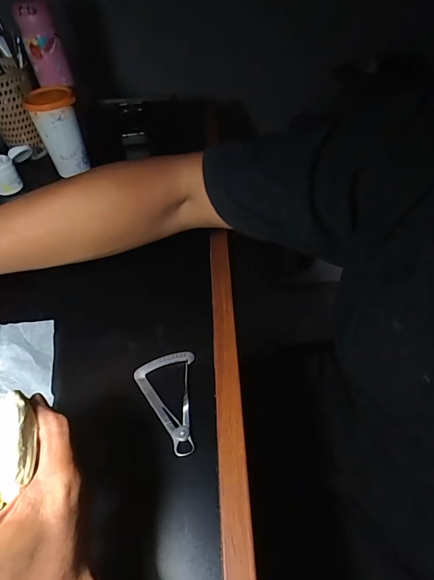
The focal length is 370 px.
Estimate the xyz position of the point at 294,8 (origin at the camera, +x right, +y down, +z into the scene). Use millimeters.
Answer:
(129, -470, 612)

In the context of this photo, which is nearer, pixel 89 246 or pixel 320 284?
pixel 89 246

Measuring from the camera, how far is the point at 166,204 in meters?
0.350

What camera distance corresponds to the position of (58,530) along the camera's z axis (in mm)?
195

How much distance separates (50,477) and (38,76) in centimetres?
67.5

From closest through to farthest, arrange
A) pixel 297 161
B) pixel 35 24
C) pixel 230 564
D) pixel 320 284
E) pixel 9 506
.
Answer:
pixel 9 506 < pixel 230 564 < pixel 297 161 < pixel 35 24 < pixel 320 284

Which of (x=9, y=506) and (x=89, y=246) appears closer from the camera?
(x=9, y=506)

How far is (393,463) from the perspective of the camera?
0.339 metres

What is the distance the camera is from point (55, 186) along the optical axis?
317 millimetres

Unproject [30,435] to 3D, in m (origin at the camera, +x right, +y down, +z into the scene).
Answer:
(-0.109, 0.085, 0.214)

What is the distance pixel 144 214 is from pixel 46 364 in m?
0.184

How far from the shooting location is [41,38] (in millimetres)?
582

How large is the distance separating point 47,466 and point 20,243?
0.620 ft

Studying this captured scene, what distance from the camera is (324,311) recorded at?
1.143m

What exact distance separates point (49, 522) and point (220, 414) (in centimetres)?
16.9

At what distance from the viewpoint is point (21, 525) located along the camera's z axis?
0.611ft

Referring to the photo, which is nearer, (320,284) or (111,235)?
(111,235)

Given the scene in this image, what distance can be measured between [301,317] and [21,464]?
101.2 cm

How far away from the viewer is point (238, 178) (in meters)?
0.321

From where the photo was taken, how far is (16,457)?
20.2 cm

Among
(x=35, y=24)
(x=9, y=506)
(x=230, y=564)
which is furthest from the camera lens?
(x=35, y=24)

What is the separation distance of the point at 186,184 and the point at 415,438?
0.292 metres

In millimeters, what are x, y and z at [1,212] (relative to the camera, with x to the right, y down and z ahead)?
(-180, -65, 306)
